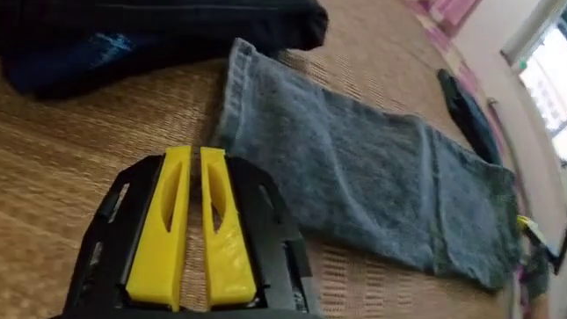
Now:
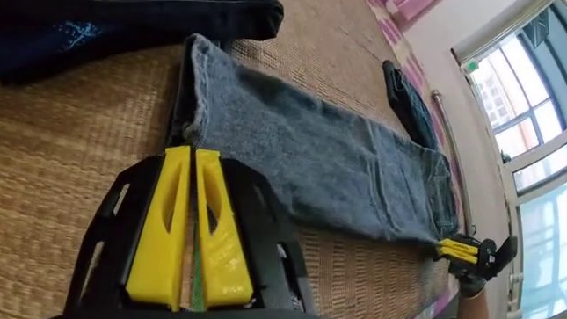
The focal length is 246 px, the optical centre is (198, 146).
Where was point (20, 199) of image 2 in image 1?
[47, 216]
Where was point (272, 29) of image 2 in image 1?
[317, 37]
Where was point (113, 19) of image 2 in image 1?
[147, 29]
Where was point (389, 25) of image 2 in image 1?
[438, 34]
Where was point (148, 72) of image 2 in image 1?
[188, 87]
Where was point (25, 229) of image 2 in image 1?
[49, 247]
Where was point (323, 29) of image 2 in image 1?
[371, 39]
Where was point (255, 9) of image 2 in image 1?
[297, 15]
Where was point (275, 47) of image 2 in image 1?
[323, 58]
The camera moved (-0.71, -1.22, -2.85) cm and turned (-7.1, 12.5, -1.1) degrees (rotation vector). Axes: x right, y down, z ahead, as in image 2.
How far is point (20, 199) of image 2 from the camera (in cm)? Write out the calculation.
Same point in image 1: (47, 216)
Lens distortion: too large to triangulate
Depth by eye: about 17.6 cm
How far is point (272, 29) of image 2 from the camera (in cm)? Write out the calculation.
Same point in image 1: (317, 37)
Lens distortion: too large to triangulate
Depth by eye: about 34.9 cm
